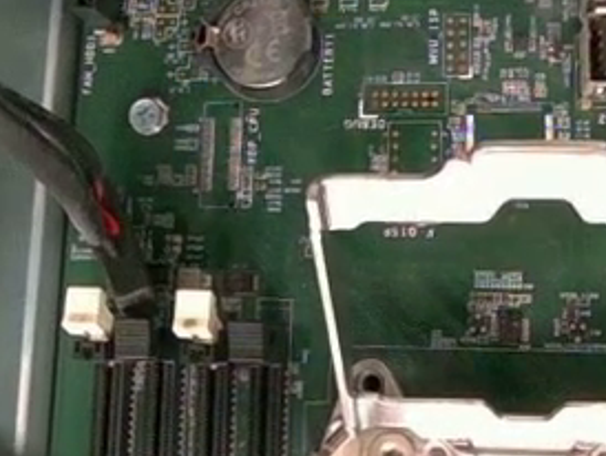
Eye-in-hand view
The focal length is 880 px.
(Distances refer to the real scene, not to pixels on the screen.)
Between the spot at column 113, row 56 and the spot at column 239, row 439, the distance is 0.082m.
The spot at column 113, row 56 is at a depth of 0.186m.
The range from the camera to the spot at column 197, row 127 is 0.180m.
In this image, the depth of the spot at column 239, row 439 is roughly 0.167m.
In this image, the depth of the spot at column 98, row 136 is roughly 0.184m.
Measured from the camera, the spot at column 321, row 408 is 0.167m away.
The z-distance from the camera to the spot at column 60, row 34 is 0.183m.
